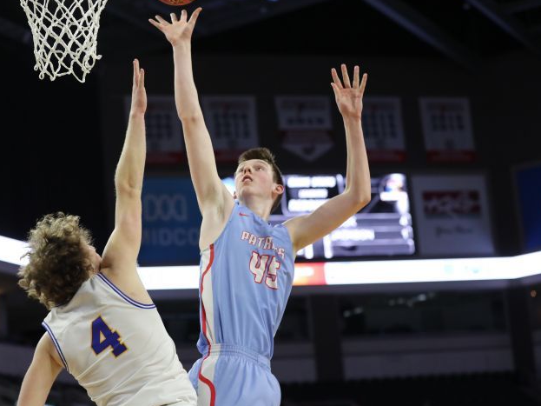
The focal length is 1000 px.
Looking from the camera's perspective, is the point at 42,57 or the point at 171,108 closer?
the point at 42,57

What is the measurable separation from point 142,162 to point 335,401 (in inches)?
776

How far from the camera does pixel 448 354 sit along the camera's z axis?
25649mm

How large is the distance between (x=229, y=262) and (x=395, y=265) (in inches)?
839

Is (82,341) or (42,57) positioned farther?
(42,57)

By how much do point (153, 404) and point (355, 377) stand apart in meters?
22.0

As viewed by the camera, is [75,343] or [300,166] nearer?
[75,343]

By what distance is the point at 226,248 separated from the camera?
4080mm

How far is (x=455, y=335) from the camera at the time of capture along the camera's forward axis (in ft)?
84.8

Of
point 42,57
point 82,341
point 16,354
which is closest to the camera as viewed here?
point 82,341

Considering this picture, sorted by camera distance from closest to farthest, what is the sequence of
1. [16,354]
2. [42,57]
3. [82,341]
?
[82,341]
[42,57]
[16,354]

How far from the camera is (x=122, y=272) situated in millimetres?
3505

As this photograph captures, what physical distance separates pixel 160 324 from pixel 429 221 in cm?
2244

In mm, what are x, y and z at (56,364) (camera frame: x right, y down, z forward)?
(-766, 580, 3582)

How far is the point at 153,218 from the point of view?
2388cm

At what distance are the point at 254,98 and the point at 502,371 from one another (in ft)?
30.8

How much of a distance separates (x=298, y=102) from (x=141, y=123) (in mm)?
21970

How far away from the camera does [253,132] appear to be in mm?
25142

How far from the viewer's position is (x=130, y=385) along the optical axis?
134 inches

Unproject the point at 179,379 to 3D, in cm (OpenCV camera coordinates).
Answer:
(-32, 61, 348)

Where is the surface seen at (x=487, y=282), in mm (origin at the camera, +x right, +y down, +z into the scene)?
(5553, 2044, 25871)

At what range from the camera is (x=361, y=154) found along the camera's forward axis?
449 centimetres

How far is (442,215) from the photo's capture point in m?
25.8
